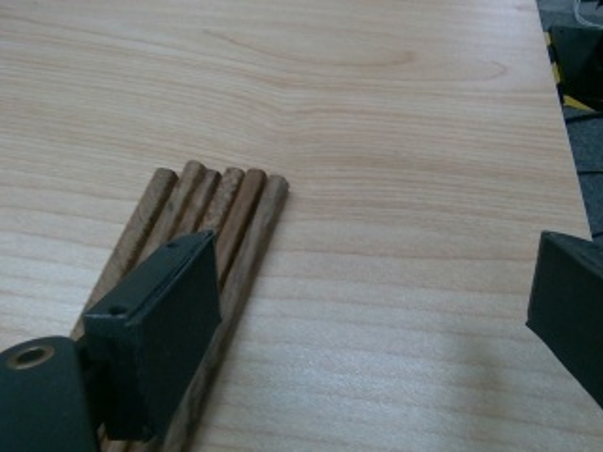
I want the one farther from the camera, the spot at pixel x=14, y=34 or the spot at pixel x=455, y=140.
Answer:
The spot at pixel x=14, y=34
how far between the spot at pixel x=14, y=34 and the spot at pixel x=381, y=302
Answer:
20.7 centimetres
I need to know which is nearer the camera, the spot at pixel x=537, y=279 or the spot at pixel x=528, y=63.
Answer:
The spot at pixel x=537, y=279
